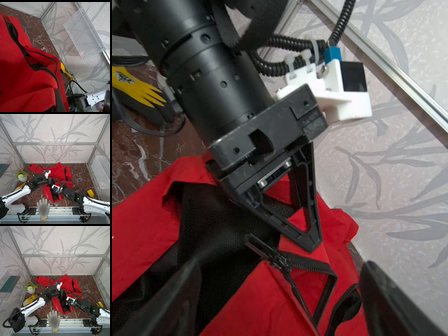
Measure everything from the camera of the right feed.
The distance separating the zipper slider at pixel (x=279, y=260) from the fingertips is 74 millimetres.
